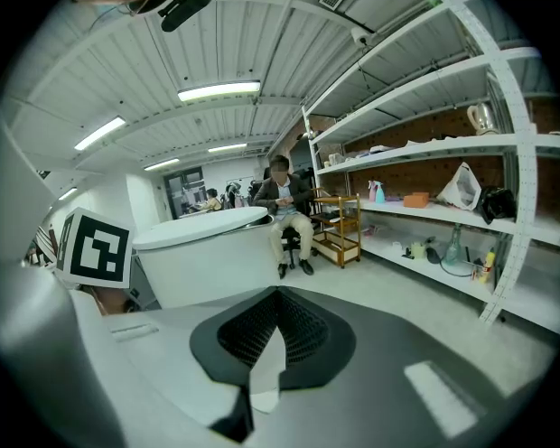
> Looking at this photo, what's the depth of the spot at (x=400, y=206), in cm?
81.8
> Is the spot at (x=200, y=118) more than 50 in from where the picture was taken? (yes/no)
yes
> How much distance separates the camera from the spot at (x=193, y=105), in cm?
175.0
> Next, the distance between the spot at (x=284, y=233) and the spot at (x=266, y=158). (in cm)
426.6
